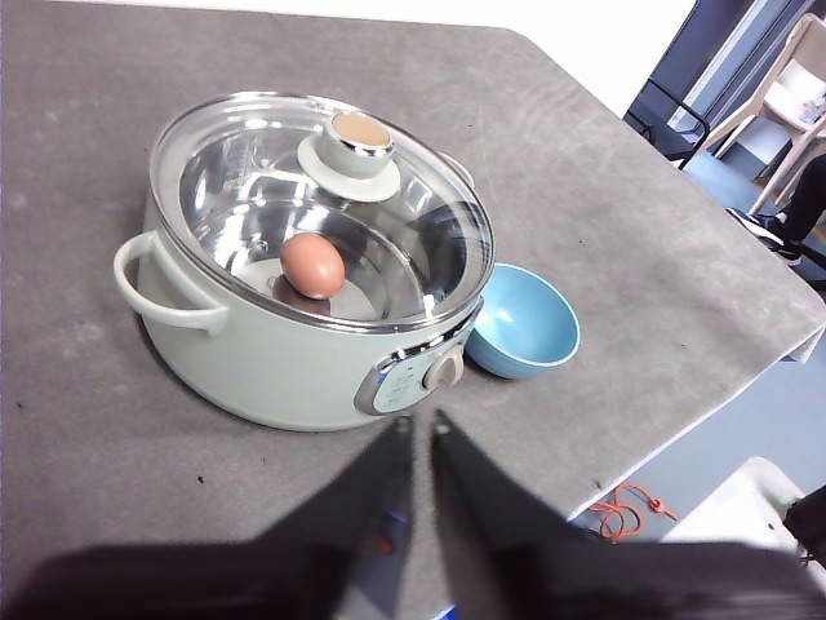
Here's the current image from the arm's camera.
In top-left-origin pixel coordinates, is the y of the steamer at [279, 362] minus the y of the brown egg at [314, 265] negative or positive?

Positive.

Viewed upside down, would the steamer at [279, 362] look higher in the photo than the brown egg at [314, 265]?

Yes.

